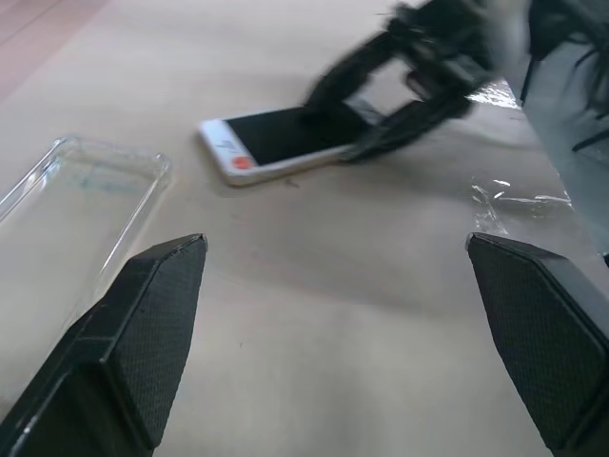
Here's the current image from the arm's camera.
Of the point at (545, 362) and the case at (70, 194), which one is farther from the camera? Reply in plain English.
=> For the case at (70, 194) versus the point at (545, 362), the deeper object is the case at (70, 194).
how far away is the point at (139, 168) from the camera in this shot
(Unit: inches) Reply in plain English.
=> From where the picture was taken, the point at (139, 168) is about 7.5in away.
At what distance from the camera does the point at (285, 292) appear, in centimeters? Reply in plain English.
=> The camera is separated from the point at (285, 292) by 15.7cm.
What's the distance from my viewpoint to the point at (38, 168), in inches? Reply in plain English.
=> In this image, the depth of the point at (38, 168) is roughly 7.0in.
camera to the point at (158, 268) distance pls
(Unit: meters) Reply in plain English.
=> The point at (158, 268) has a depth from the camera of 0.071m.
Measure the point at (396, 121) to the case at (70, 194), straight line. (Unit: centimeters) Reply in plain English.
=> Going straight from the point at (396, 121) to the case at (70, 194) covers 17.1cm.
